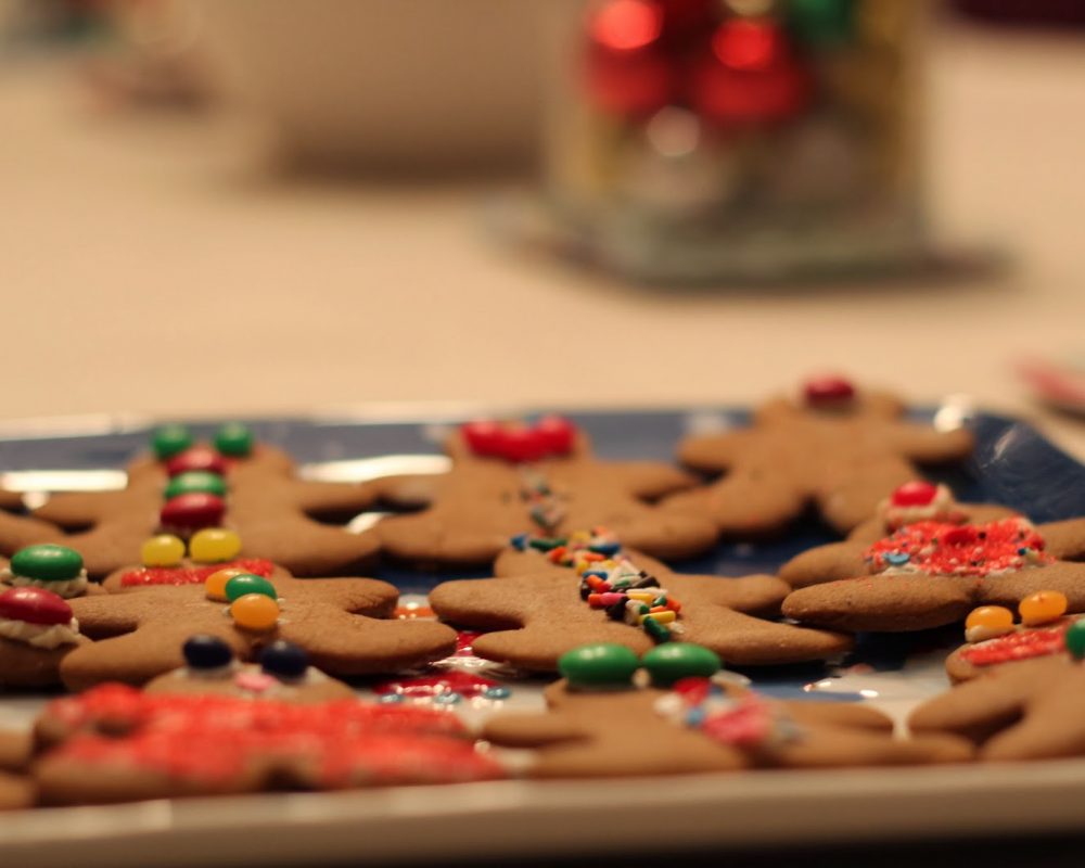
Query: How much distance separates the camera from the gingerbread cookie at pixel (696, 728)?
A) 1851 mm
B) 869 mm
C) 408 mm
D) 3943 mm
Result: C) 408 mm
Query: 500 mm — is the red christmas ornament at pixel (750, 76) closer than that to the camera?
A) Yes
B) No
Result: B) No
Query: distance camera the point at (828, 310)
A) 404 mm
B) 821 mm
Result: B) 821 mm
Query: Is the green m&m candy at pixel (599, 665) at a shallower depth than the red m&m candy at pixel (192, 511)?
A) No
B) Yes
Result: B) Yes
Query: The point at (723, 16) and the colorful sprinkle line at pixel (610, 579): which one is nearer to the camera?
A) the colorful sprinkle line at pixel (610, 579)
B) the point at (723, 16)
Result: A) the colorful sprinkle line at pixel (610, 579)
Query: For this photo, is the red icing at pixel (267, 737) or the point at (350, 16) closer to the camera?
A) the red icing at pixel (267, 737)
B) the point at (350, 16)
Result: A) the red icing at pixel (267, 737)
